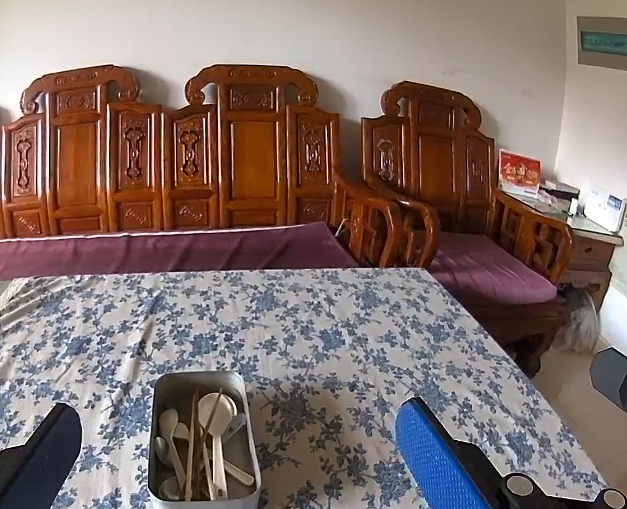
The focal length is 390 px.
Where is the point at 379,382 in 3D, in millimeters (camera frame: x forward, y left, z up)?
(612, -113, -204)

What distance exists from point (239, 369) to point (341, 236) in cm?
94.5

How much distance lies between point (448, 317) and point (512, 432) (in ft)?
1.103

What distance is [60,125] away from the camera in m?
1.277

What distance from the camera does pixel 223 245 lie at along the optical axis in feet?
4.374

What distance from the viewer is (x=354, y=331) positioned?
745mm

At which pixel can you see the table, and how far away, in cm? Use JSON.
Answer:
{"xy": [303, 333], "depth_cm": 71.9}

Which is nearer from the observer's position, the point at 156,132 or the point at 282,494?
the point at 282,494

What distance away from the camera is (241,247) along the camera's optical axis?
4.373ft

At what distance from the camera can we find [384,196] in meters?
1.222

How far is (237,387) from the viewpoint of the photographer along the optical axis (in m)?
0.517

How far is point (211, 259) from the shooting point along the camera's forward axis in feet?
4.038

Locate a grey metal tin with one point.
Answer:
(203, 500)

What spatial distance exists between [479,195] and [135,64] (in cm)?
161.9

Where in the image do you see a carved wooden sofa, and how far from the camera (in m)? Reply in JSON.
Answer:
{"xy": [176, 179], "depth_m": 1.440}

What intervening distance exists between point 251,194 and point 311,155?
28.9 centimetres

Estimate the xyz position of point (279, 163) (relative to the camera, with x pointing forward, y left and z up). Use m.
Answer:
(1.529, 0.125, 0.361)

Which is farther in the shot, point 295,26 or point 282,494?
point 295,26

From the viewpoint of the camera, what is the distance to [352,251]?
139.9 centimetres
